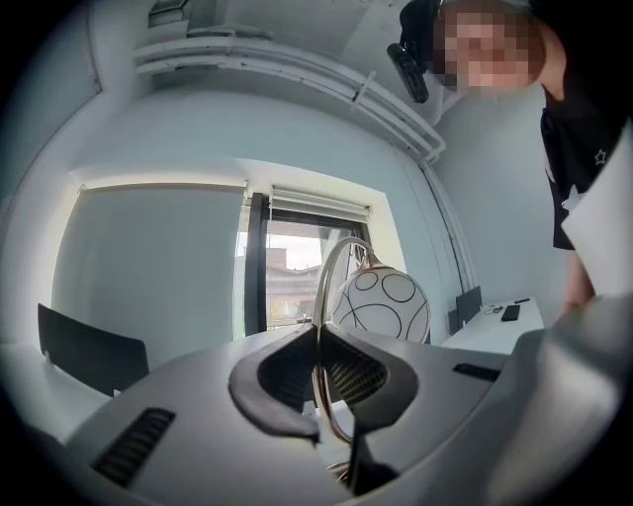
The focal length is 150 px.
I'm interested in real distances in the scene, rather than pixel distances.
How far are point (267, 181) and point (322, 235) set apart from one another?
49.4 centimetres

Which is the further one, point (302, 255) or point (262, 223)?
point (302, 255)

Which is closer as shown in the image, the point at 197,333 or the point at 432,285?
the point at 197,333

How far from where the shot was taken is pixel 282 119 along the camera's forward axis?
787mm

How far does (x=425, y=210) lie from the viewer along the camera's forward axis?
1.168m

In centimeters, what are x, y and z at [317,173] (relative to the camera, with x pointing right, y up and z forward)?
(0.5, 41.8, 72.3)

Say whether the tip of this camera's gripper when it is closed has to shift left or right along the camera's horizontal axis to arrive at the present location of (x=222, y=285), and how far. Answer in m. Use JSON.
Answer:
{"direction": "left", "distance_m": 0.393}

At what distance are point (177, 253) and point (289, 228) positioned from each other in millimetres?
618

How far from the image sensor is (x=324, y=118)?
1.000 m

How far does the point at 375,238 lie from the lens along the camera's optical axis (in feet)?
3.302

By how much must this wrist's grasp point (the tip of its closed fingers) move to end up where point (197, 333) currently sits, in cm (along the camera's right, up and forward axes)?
(-46.8, -25.6, 33.2)

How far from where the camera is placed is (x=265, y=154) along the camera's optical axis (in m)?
0.632

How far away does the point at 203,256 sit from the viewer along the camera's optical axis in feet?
1.763

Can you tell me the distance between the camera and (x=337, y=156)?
0.844 m

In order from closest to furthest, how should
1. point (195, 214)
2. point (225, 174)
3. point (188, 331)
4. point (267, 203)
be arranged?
point (188, 331) → point (195, 214) → point (225, 174) → point (267, 203)

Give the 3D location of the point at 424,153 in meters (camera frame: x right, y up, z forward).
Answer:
(1.383, 1.285, 1.456)

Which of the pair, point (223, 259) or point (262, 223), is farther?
point (262, 223)

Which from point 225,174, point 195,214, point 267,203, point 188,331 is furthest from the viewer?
point 267,203

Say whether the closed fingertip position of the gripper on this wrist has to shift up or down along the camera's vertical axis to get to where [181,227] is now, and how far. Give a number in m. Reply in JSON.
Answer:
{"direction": "up", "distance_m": 0.168}

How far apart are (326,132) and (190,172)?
0.918 m

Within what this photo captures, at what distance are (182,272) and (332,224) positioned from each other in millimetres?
897

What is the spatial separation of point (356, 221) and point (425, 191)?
3.356ft

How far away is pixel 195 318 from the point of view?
456 millimetres

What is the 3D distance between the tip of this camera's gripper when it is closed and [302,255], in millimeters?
806

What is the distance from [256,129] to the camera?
0.670m

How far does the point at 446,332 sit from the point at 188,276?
1.597 meters

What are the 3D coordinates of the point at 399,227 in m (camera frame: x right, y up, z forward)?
(0.513, 0.161, 0.858)
